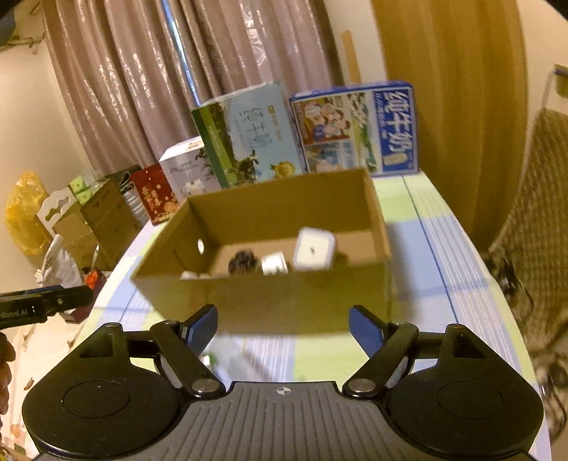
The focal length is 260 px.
For the point at [275, 163] and the point at [381, 350], which is farther from the camera?
a. the point at [275, 163] b. the point at [381, 350]
a

the depth at the point at [256, 367]?
a. 20.3 cm b. 12.4 cm c. 33.1 cm
c

Is it more than 60 cm from the camera to the point at [195, 87]?
a. No b. Yes
b

Seen from the camera, which is farther off, the point at [332, 47] or the point at [333, 299]?
a. the point at [332, 47] b. the point at [333, 299]
a

Give me the depth of the point at [323, 43].
a. 234.3 cm b. 109.3 cm c. 50.9 cm
b

The point at [332, 47] to the point at [333, 299], how far?
a. 141.1 cm b. 790.1 cm c. 250.6 cm d. 444.9 cm
a

The point at [275, 163] to the point at [195, 87], how far?
a. 107.5 cm b. 207.8 cm
a

